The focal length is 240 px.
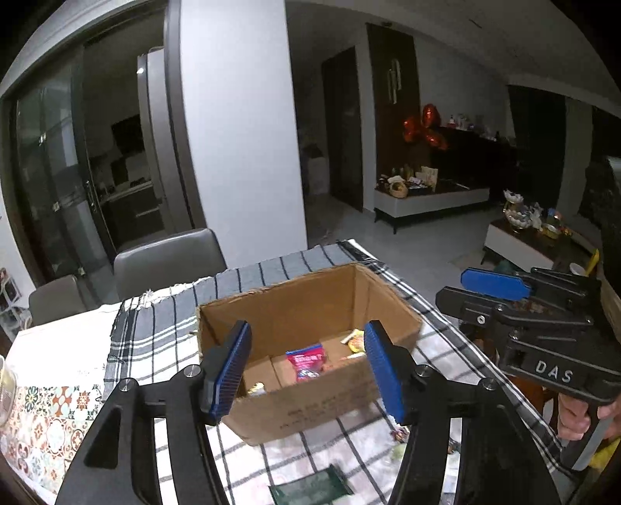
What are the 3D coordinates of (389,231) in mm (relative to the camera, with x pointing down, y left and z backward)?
(-339, -846, -2369)

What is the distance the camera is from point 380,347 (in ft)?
0.310

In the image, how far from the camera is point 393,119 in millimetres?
2045

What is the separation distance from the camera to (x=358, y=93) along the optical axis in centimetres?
210.0

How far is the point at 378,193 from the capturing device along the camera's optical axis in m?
2.371

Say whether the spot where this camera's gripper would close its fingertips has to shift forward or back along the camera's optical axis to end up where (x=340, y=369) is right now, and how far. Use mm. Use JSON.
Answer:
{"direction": "forward", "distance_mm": 68}

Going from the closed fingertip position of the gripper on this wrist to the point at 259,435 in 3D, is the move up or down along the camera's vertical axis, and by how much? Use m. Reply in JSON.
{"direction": "down", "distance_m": 0.169}

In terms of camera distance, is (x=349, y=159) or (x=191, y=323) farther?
(x=349, y=159)

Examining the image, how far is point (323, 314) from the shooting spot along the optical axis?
368 millimetres

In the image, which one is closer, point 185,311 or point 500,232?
point 185,311

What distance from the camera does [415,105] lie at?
2006mm

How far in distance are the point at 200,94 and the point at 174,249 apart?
0.895 meters

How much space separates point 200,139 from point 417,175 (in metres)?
2.256

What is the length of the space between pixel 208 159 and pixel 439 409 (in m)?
1.341

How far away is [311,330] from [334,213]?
2630mm

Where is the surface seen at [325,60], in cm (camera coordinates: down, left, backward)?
(-281.5, -23.9, -240.8)

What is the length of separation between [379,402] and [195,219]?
4.246 feet

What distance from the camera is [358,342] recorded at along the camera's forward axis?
351 mm

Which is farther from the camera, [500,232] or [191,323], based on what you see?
[500,232]

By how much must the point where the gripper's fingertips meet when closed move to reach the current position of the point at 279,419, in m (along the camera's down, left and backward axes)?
(0.131, 0.030, -0.085)

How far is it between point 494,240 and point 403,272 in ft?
2.824

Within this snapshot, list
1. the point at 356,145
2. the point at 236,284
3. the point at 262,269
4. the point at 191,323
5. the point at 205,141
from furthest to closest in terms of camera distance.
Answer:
the point at 356,145
the point at 205,141
the point at 262,269
the point at 236,284
the point at 191,323

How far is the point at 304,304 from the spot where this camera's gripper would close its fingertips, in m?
0.212

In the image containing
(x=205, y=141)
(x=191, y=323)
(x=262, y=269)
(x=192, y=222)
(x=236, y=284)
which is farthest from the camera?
(x=192, y=222)

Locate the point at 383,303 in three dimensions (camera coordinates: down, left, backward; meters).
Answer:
(0.051, -0.100, -0.300)

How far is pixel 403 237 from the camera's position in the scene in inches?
87.90

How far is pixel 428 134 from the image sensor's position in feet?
6.611
